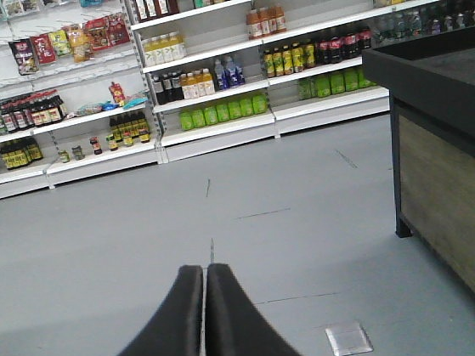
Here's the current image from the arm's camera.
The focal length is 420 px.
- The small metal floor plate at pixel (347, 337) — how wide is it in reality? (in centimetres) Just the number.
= 11.3
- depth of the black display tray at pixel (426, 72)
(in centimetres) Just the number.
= 107.2
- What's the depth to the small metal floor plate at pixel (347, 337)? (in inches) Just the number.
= 51.6
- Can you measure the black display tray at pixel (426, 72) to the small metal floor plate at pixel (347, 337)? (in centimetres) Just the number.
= 80.0
